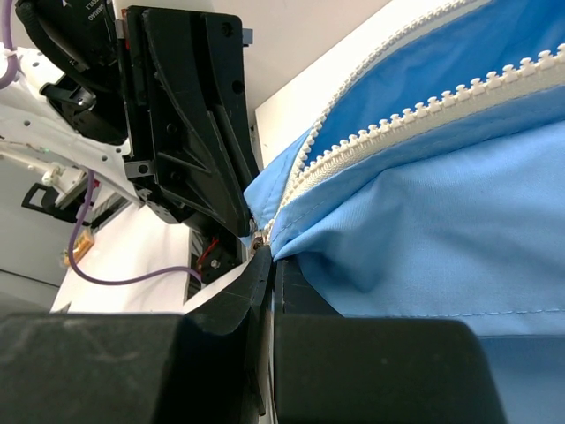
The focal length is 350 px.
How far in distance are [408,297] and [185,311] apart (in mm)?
428

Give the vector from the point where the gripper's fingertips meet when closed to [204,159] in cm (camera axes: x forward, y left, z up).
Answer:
(4.0, 4.1, 4.6)

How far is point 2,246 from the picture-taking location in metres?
2.082

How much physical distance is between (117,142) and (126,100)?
0.452 ft

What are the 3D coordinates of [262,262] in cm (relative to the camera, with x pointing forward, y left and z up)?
(12.0, 1.0, -1.8)

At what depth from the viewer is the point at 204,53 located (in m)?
0.195

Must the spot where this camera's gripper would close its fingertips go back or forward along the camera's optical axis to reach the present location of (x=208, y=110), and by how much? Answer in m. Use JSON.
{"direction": "forward", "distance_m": 0.045}

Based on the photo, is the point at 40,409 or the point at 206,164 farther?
the point at 206,164

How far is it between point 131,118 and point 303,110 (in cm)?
43.1

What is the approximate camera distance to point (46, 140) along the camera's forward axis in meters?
0.418

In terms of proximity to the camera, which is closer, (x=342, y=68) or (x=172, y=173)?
(x=172, y=173)

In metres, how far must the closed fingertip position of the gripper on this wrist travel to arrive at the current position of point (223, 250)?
0.365

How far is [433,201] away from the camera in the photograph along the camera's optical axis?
10.9 centimetres

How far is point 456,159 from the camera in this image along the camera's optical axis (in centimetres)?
10.6

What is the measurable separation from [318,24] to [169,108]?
0.558 m

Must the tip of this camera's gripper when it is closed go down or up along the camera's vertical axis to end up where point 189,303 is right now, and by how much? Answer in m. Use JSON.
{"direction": "down", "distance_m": 0.114}

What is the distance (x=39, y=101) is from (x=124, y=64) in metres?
0.201

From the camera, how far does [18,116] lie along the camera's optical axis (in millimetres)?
405

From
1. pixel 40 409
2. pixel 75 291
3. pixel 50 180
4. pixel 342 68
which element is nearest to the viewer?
pixel 40 409

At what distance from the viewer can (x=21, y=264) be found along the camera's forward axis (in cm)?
213.9

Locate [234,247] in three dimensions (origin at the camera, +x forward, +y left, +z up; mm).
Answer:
(492, 79, -54)

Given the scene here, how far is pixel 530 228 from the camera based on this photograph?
0.101 m

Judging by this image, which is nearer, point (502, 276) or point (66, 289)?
point (502, 276)

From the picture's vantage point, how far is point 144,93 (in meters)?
0.198

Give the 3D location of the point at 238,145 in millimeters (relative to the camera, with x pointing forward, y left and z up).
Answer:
(188, 28, 35)

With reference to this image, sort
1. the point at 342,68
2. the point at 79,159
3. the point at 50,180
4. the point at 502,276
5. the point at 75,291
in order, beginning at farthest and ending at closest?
the point at 50,180, the point at 75,291, the point at 342,68, the point at 79,159, the point at 502,276

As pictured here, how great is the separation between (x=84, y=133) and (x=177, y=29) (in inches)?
8.38
